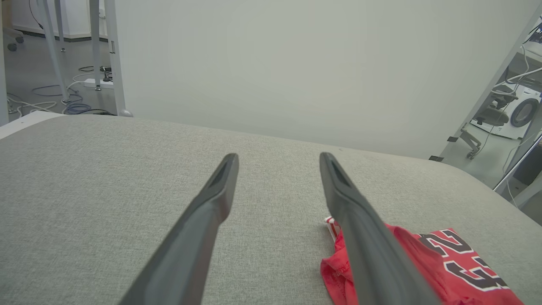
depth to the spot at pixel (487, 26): 570mm.
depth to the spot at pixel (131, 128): 394mm.
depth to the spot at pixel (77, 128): 362mm.
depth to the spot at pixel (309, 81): 647mm.
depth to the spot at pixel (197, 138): 403mm.
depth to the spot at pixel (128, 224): 220mm.
